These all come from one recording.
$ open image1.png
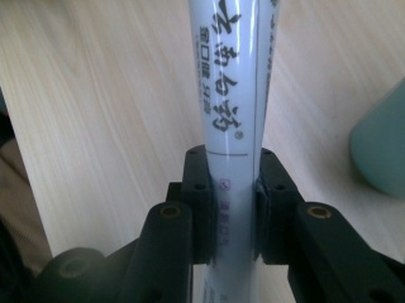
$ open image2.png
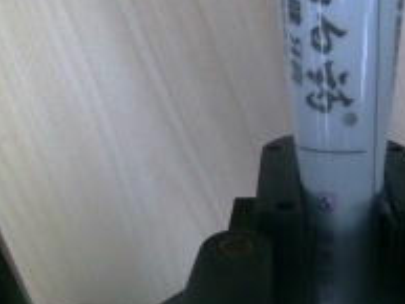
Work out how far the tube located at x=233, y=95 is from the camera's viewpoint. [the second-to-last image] 2.6 inches
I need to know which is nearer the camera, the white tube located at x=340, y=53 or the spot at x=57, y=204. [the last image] the white tube located at x=340, y=53
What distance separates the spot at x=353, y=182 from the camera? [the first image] 7.4 inches
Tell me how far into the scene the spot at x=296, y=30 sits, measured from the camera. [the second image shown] 2.6 inches
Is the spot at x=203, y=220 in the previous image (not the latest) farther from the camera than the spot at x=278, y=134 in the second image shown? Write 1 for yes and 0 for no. 0
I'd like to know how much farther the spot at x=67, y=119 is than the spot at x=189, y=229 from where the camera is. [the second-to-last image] 6.6 inches
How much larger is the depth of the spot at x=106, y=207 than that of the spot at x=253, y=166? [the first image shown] 5.3 inches
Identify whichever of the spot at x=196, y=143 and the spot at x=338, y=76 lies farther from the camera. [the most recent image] the spot at x=196, y=143
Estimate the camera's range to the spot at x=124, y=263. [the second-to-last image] 2.4 inches
